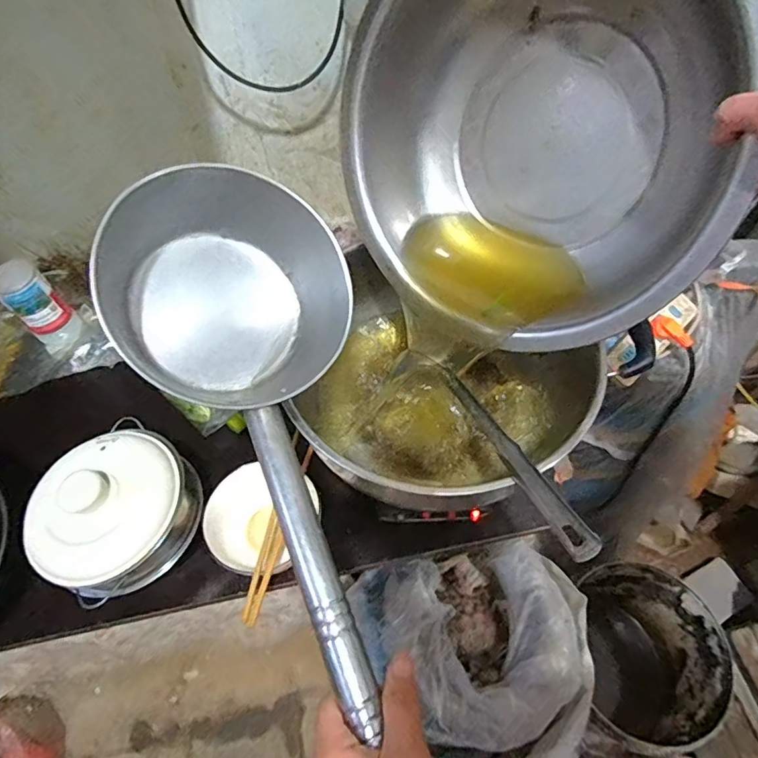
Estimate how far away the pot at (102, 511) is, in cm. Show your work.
Edge pixels: (173, 445), (41, 578)
Actual size ≈ 20.4 cm
Size in pixels = √((173 − 41)² + (578 − 445)²) = 187 px
Focal length ≈ 510 px
Distance from the camera = focal length × actual size / size in pixels = 510 × 20.4 / 187 = 55.6 cm
